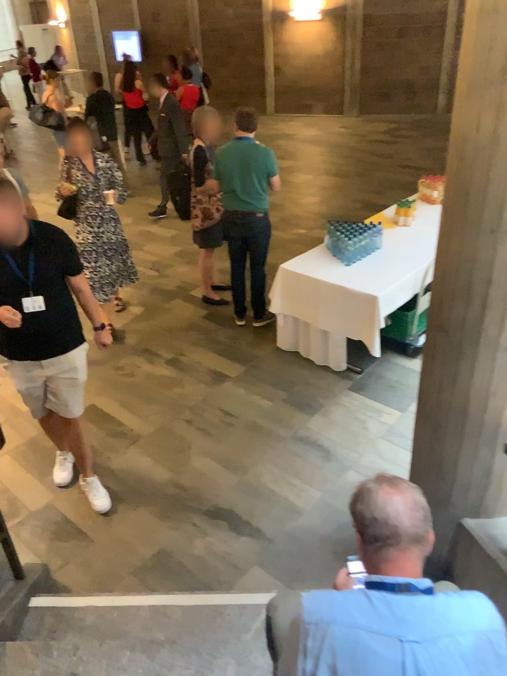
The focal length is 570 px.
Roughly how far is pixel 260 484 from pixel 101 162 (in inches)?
113

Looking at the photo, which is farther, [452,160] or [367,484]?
[452,160]

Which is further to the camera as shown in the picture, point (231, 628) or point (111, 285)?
point (111, 285)

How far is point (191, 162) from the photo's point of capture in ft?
15.7

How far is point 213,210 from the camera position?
4.67 meters

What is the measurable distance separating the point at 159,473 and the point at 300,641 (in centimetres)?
222

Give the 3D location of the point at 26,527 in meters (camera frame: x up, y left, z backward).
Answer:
(-1.04, 1.25, -3.12)

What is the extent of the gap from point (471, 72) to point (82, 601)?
8.64 ft

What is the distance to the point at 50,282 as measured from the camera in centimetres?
276

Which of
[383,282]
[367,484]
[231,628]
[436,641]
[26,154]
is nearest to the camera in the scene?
[436,641]

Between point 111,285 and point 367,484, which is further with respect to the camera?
point 111,285

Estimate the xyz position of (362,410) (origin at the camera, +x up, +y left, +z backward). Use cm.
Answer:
(-50, -75, -389)

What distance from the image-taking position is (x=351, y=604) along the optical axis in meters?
1.30

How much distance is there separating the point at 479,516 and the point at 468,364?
0.73 meters

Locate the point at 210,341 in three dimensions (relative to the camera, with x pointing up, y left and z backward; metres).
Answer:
(-0.02, 0.36, -4.76)

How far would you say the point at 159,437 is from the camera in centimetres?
374

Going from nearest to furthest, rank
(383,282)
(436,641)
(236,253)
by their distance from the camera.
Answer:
(436,641)
(383,282)
(236,253)

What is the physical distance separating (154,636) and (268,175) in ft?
10.6

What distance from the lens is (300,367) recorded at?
4.36 metres

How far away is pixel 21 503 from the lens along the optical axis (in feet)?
10.8

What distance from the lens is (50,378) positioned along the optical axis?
9.58 feet

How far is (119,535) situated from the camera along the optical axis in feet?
10.1

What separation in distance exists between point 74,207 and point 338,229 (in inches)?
85.5
